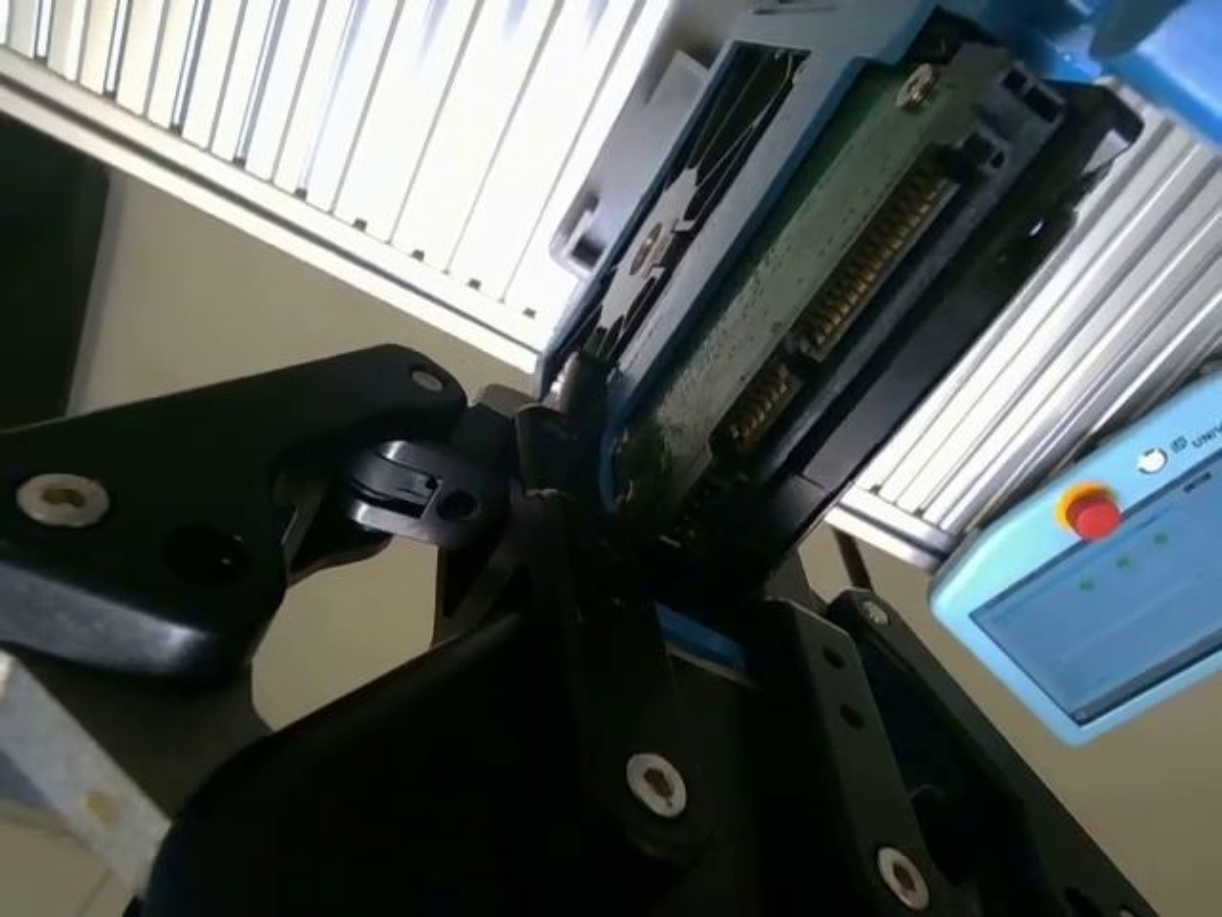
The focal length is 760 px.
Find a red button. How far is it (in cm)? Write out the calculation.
Location: (1093, 514)
Edges: (1076, 532), (1111, 497)
Apparent size = √((1111 − 1076)² + (532 − 497)²) = 49 px
Actual size ≈ 3.1 cm
Depth = focal length × actual size ÷ apparent size = 760 × 3.1 ÷ 49 = 48.1 cm
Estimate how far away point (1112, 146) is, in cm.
8.2
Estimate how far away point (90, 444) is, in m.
0.073
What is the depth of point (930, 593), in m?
0.549
